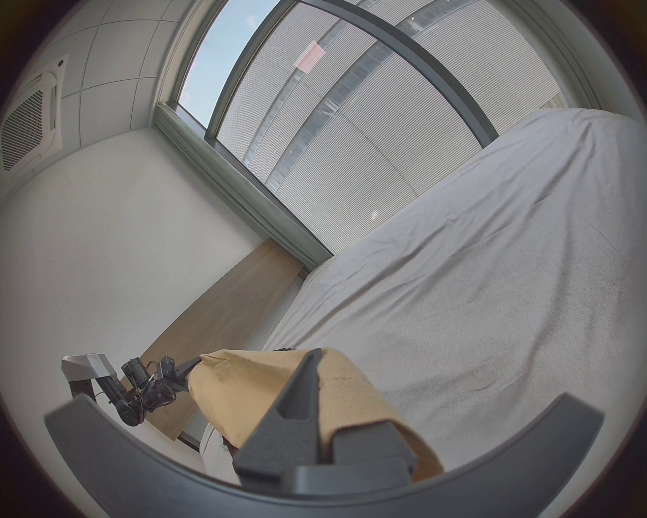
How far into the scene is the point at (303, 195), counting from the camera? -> Estimated at 132 cm.
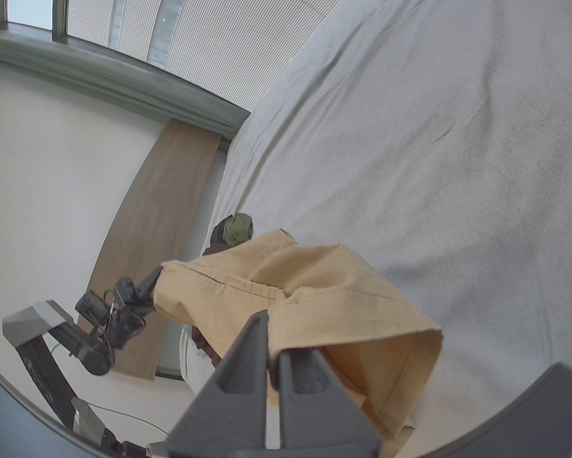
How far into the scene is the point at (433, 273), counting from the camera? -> Estimated at 17 cm.
